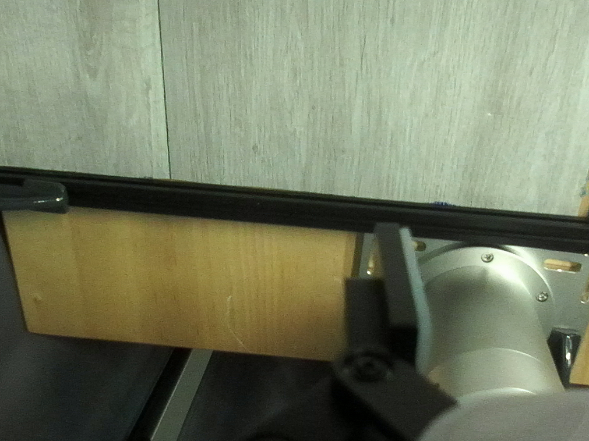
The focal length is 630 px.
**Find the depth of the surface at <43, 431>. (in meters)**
The camera is 0.574 meters from the surface at <43, 431>.

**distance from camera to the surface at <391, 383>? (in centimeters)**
I'd say 10.0 centimeters.

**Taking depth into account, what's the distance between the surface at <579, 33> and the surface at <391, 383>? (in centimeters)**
Roughly 37.3 centimeters.

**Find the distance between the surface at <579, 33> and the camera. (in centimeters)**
Somewhere near 40.0 centimeters.

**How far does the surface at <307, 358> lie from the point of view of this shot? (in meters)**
The depth is 0.542 meters.

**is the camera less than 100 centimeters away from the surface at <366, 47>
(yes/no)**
Yes

